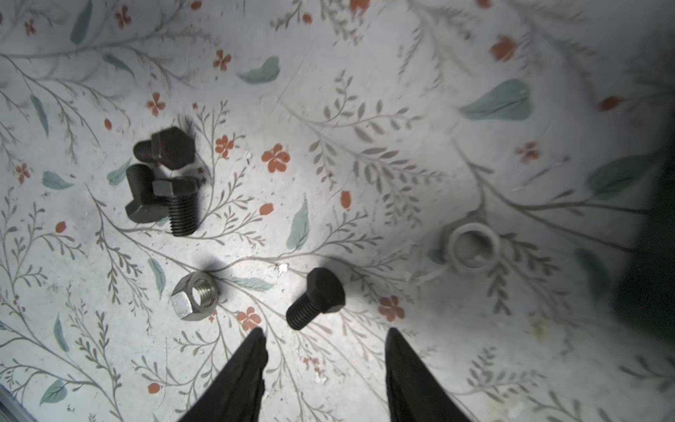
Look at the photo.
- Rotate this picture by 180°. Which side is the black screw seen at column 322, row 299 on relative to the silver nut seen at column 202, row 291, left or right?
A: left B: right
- A
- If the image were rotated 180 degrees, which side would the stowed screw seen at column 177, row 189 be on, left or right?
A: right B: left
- A
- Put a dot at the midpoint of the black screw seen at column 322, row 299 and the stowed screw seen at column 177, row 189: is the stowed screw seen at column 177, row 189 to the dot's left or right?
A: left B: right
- A
